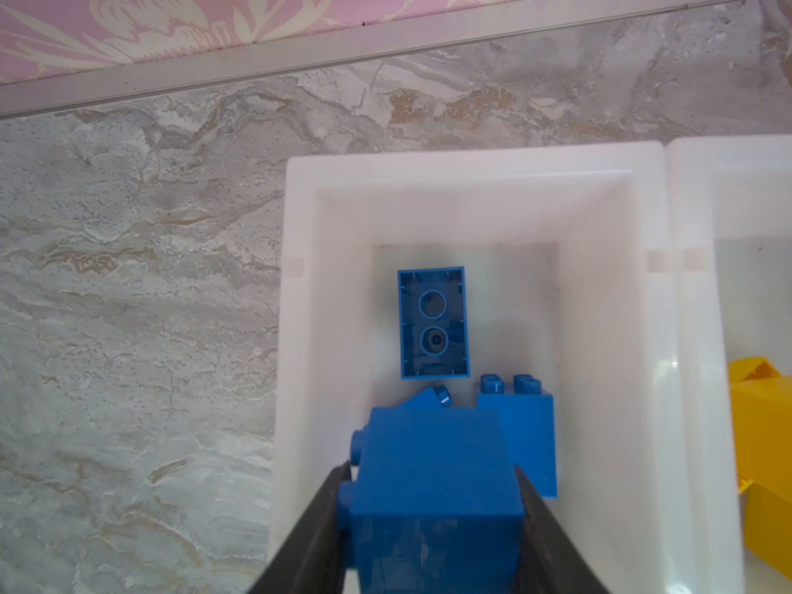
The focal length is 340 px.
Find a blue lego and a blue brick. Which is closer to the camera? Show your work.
Blue lego: pixel (434, 344), depth ≈ 15.6 cm
Blue brick: pixel (431, 513), depth ≈ 7.4 cm
Depths: 7.4 < 15.6
Answer: blue brick
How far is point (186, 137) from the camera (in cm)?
20.5
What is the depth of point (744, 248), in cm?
16.8
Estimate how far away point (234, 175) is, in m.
0.200
